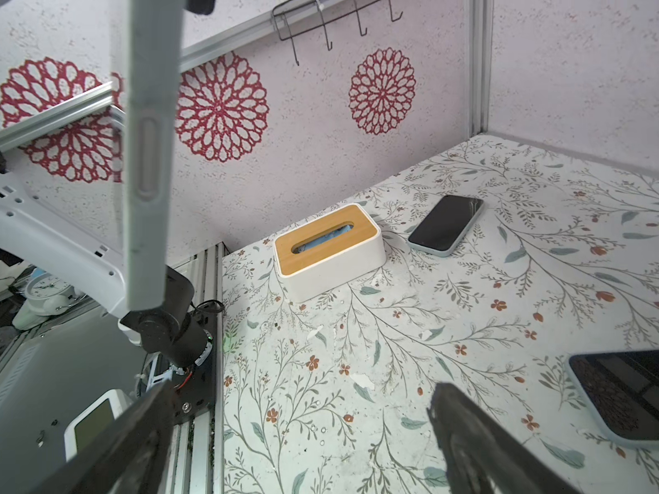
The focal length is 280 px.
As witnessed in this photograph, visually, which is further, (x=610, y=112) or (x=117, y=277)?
(x=610, y=112)

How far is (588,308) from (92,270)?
0.581 m

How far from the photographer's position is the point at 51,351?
57.6cm

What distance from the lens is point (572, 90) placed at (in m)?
0.564

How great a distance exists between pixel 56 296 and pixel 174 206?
398 millimetres

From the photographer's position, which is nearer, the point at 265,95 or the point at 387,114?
the point at 265,95

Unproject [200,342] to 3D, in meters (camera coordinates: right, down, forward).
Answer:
(-0.205, 0.141, 0.426)

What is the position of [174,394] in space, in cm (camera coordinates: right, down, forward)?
(-23.0, 20.3, 39.6)

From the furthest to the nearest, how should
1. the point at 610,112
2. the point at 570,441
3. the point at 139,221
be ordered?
the point at 610,112
the point at 570,441
the point at 139,221

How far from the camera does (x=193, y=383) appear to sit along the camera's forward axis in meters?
0.402

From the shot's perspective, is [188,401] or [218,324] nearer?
[188,401]

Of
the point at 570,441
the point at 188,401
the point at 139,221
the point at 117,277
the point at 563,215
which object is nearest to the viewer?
the point at 139,221

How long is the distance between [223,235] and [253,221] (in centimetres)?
8.6

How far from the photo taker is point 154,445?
8.0cm

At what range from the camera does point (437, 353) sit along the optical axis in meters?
0.353

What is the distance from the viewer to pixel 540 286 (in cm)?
38.4

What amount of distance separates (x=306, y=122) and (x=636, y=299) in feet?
1.946

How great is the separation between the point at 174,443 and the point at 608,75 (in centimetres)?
85.6

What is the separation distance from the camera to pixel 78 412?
1.414ft

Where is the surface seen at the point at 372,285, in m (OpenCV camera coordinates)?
(0.068, 0.057, 0.463)

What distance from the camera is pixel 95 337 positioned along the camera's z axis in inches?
22.45

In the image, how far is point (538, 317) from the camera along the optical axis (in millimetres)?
355

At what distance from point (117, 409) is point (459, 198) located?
2.068 ft
